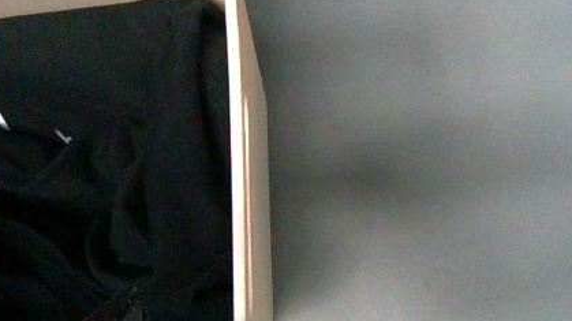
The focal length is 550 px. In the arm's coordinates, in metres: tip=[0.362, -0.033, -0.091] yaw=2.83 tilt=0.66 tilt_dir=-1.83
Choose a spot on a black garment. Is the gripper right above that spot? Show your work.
Black garment: pixel (52, 146)
Going straight down, the gripper lands at: (334, 261)
Gap right in the image ≈ -0.175 m
Gap up in the image ≈ 0.067 m
Image right, in the arm's axes = (cos(yaw), sin(yaw)) = (cos(2.83), sin(2.83)) = (-0.952, 0.307)
Image up, in the arm's axes = (-sin(yaw), cos(yaw)) = (-0.307, -0.952)
Move = gap right * image right + gap up * image up = -0.175 * (-0.952, 0.307) + 0.067 * (-0.307, -0.952) = (0.146, -0.118) m
Target = tip + move = (0.362, -0.033) + (0.146, -0.118) = (0.508, -0.151) m
Distance to move = sqrt(0.146^2 + (-0.118)^2) = 0.188 m
Lined up (within 0.02 m)? 0.188 >= 0.02, so no
